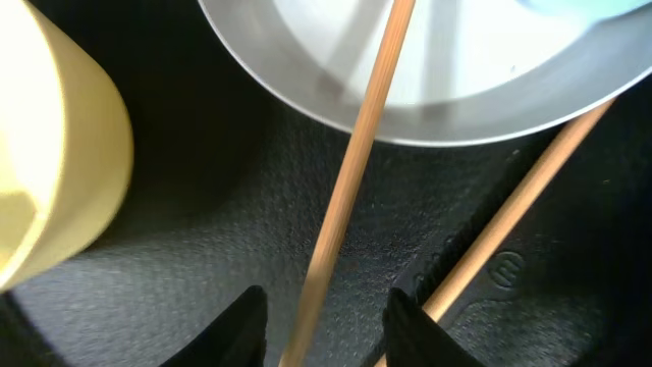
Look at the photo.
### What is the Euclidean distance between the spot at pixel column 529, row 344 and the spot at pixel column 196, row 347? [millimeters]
Straight line: 121 millimeters.

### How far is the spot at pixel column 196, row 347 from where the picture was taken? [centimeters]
6.1 centimeters from the camera.

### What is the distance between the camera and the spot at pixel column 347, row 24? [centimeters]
It's 13.6 centimeters away.

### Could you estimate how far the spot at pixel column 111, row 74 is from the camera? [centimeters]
I'd estimate 15.1 centimeters.

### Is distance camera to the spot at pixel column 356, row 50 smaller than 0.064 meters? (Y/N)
N

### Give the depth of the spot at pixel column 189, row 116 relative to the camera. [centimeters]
Approximately 14.5 centimeters.

